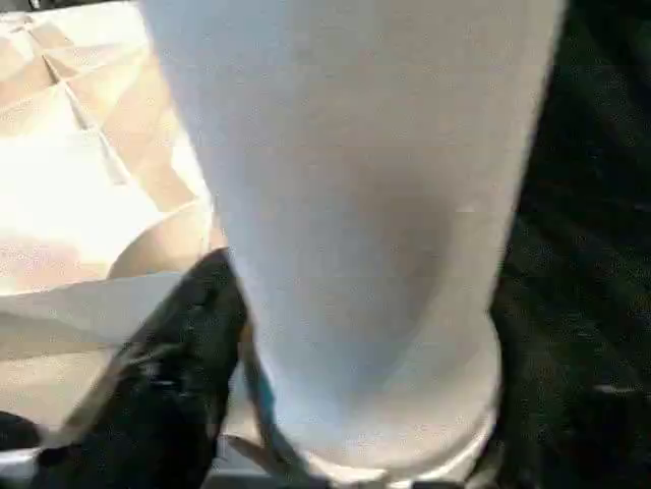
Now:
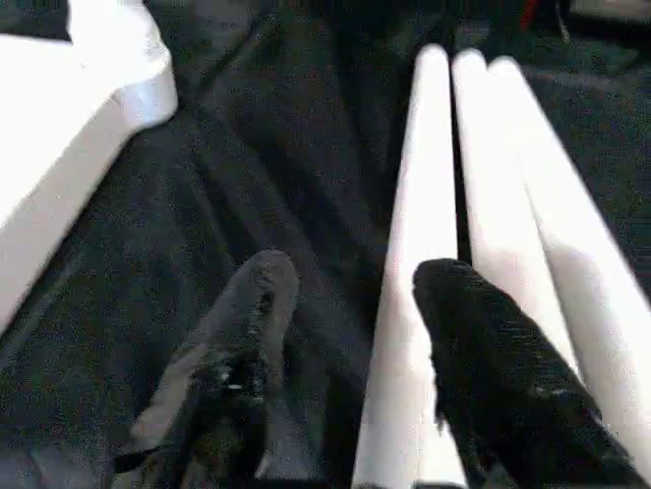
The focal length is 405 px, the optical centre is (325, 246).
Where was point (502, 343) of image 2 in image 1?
on the gripper
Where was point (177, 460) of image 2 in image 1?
on the gripper
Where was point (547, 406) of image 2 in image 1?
on the gripper
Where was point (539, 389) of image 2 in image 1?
on the gripper
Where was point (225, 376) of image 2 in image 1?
on the gripper
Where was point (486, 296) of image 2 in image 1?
on the gripper
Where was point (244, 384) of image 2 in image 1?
on the gripper
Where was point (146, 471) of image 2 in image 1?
on the gripper
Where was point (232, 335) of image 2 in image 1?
on the gripper
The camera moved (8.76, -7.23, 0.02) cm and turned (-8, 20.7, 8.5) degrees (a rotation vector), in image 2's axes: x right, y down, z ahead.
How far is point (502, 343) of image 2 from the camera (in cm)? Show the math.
In image 1: it moves with the camera, so can't triangulate
Depth ~ 7.7 cm
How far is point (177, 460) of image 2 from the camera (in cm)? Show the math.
In image 1: it moves with the camera, so can't triangulate
Depth ~ 5.7 cm
